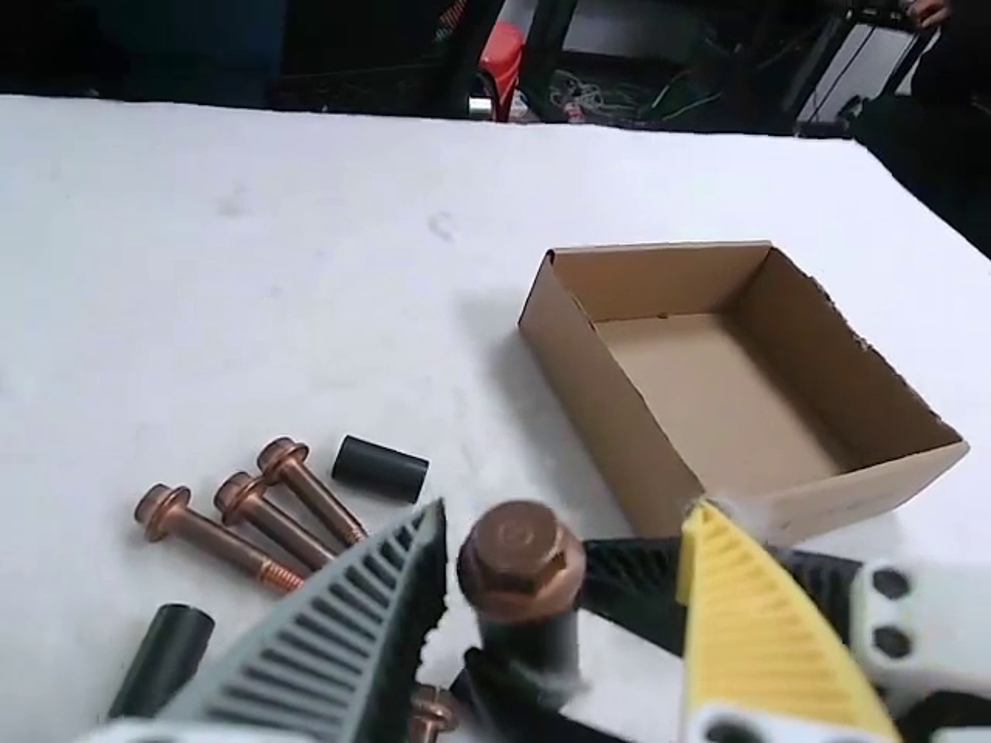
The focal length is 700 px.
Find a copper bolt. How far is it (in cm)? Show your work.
Pixel: (242, 502)
Edge pixels: (225, 483), (302, 564)
Apparent size = √((302 - 225)² + (564 - 483)²) = 112 px
Real size ≈ 4.6 cm
Depth = focal length · real size / apparent size = 700 · 4.6 / 112 = 28.7 cm
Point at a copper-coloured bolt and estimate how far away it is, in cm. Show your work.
Pixel: (281, 460)
Edge pixels: (271, 442), (340, 541)
Apparent size = √((340 - 271)² + (541 - 442)²) = 121 px
Real size ≈ 5.2 cm
Depth = focal length · real size / apparent size = 700 · 5.2 / 121 = 30.1 cm
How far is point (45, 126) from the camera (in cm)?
45.9
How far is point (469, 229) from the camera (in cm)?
47.9
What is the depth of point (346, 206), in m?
0.466
